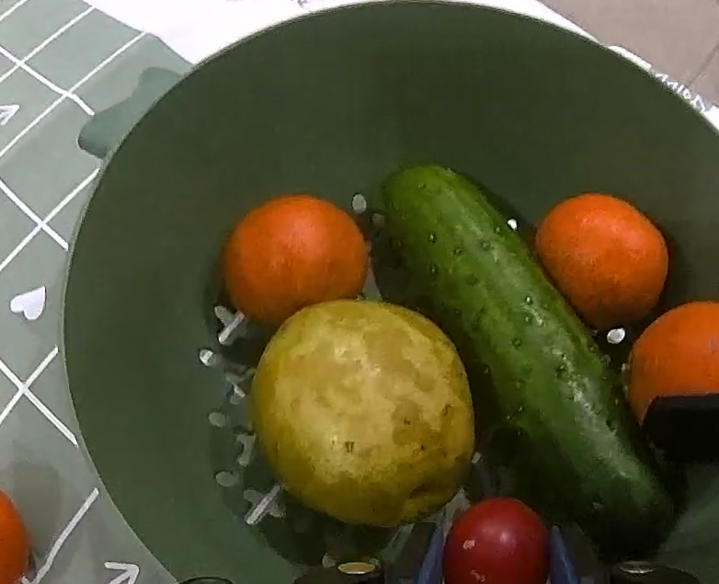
The estimated depth of pixel <131, 382> from the camera is 17 centimeters.
Seen from the camera, pixel <64, 579> lies at a depth of 20 centimeters.
The real-world distance between pixel <131, 382> and pixel <624, 88> is approximately 17 centimeters.
Along the camera's viewing axis, pixel <48, 456> is 21 centimeters out.
